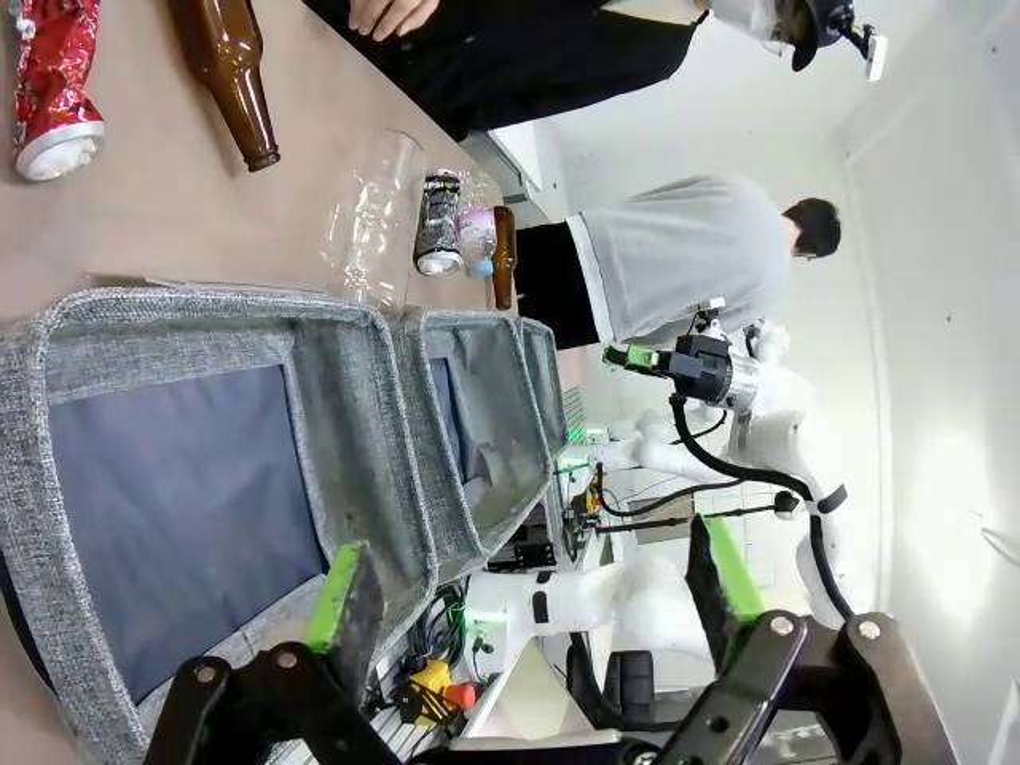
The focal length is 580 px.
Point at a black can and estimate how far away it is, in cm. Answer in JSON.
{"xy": [440, 223], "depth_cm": 68.2}
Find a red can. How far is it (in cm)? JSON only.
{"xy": [53, 82], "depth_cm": 17.4}
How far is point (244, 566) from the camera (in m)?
0.327
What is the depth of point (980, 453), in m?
1.900
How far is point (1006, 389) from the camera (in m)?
1.690
